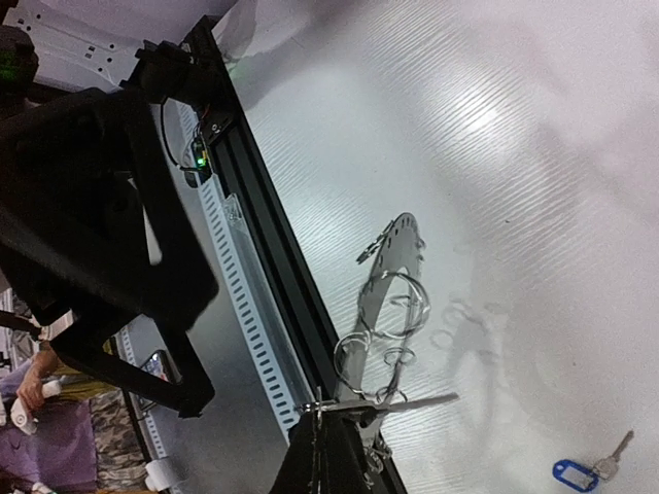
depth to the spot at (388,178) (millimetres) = 335
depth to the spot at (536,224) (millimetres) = 254
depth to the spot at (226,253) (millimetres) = 461
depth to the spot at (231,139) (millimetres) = 476
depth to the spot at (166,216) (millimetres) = 89
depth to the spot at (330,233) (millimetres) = 369
